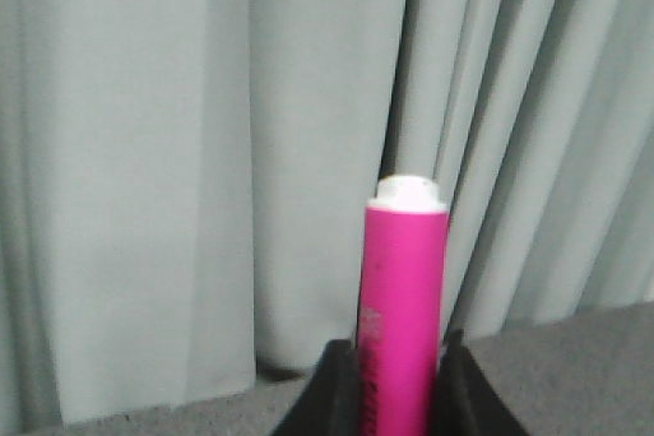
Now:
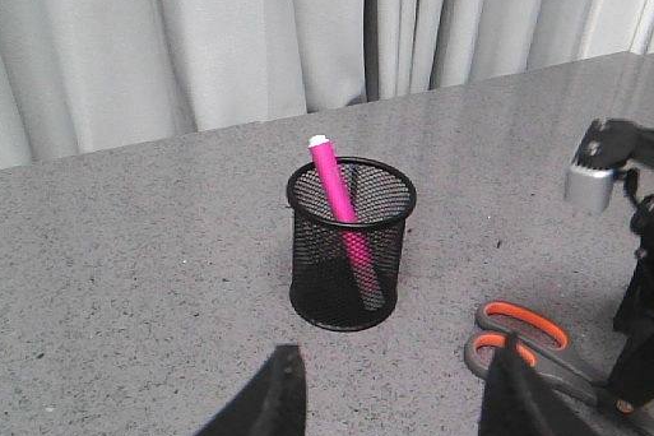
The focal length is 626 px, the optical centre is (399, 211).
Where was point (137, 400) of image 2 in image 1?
out of view
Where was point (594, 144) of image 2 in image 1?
moved
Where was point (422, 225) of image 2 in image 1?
out of view
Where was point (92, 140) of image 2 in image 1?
out of view
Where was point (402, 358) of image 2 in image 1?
out of view
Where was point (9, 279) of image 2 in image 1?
out of view
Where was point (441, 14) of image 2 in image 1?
[478, 244]
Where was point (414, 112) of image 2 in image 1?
hidden
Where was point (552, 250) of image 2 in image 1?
out of view
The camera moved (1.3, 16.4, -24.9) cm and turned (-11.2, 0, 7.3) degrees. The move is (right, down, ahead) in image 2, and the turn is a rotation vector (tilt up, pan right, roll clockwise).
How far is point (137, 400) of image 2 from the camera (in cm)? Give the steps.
In image 1: out of view, so can't triangulate
Estimated depth ~ 38.1 cm
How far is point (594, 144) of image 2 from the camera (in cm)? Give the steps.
In image 1: it moved, so can't triangulate
Estimated depth ~ 32.6 cm
